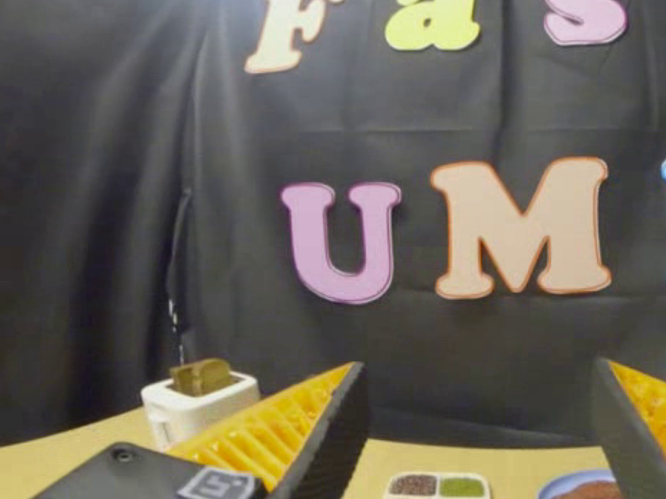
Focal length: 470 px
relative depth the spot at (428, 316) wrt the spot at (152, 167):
-0.37 m
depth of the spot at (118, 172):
1.22 m
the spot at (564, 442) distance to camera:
0.82 m
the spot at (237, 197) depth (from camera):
1.22 m
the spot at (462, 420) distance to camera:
0.93 m
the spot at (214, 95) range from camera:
1.27 m
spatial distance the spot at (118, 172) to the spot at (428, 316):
0.93 m
